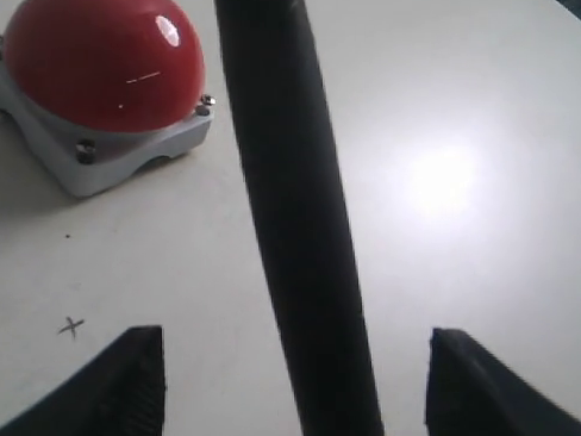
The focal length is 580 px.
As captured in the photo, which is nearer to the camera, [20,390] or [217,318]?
[20,390]

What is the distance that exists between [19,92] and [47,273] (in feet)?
0.271

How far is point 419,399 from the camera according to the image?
11.70 inches

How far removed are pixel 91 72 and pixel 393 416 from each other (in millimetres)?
210

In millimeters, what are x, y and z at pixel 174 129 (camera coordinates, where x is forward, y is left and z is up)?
(295, 58, 45)

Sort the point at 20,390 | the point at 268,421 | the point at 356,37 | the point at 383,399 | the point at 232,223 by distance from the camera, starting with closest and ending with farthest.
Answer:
the point at 20,390
the point at 268,421
the point at 383,399
the point at 232,223
the point at 356,37

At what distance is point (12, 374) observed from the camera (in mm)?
223

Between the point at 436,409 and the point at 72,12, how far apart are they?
22.2cm

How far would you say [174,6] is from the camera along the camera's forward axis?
0.930 feet

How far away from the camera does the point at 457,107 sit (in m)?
0.485

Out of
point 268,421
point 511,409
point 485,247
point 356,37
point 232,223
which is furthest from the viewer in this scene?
point 356,37

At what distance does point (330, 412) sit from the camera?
10.1 centimetres

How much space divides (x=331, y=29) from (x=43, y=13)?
26.6cm

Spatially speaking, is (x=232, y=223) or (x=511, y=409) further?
(x=232, y=223)

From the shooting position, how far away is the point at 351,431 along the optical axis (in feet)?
0.334

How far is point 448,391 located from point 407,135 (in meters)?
0.343

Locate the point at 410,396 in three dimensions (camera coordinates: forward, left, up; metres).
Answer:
(0.296, -0.060, -0.089)

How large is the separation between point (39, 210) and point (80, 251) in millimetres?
27

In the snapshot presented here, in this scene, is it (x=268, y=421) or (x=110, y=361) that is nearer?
(x=110, y=361)

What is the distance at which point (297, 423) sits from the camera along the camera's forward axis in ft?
0.858

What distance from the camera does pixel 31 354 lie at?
0.753 feet

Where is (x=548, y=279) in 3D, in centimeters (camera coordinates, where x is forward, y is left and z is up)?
(40.2, -17.6, -4.2)

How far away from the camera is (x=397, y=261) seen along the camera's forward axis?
0.348m
